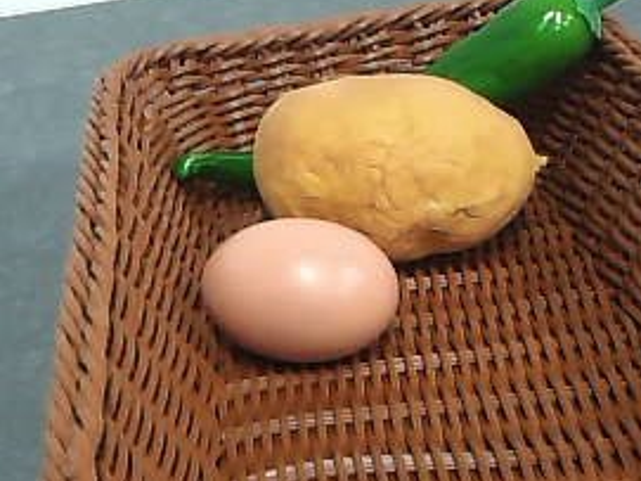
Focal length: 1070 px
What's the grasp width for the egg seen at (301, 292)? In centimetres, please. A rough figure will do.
About 6 centimeters, judging by the image.
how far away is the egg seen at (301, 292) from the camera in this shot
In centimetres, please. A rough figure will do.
Its depth is about 31 centimeters.
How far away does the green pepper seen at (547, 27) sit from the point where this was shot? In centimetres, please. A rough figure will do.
The depth is 38 centimeters.
